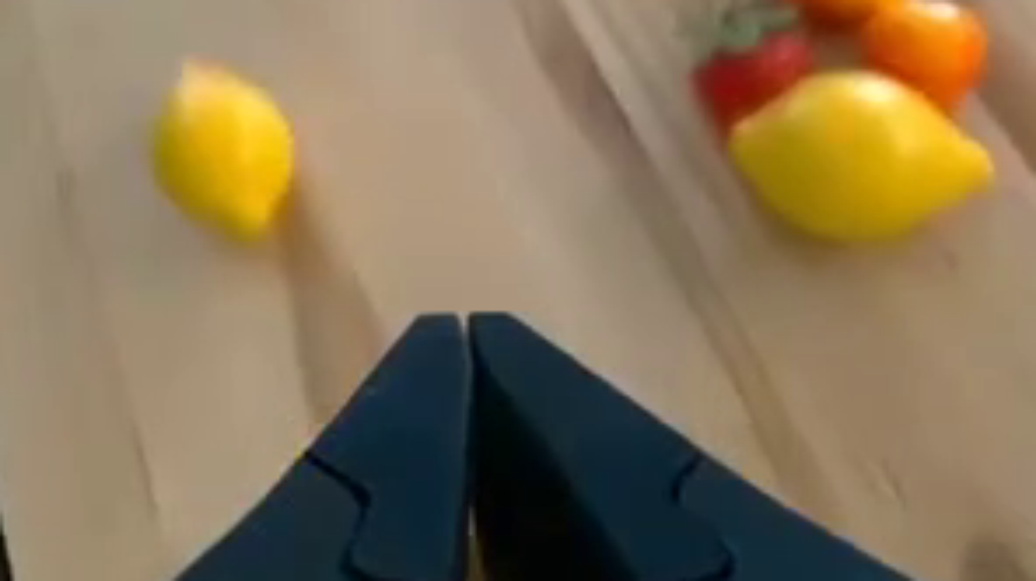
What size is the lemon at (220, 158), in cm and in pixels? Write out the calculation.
True span ~ 4.5 cm
Edge pixels: (194, 219), (254, 84)
Apparent span = sqrt((254 - 194)**2 + (219 - 84)**2) = 148 px
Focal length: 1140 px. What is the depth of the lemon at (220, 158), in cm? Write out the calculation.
Distance = focal length * true span / apparent span = 1140 * 4.5 / 148 = 34.7 cm
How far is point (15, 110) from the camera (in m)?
0.414
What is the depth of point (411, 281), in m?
0.341
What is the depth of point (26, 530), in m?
0.345
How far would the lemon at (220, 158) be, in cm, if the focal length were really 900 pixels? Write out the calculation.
Distance = focal length * true span / apparent span = 900 * 4.5 / 148 = 27.4 cm
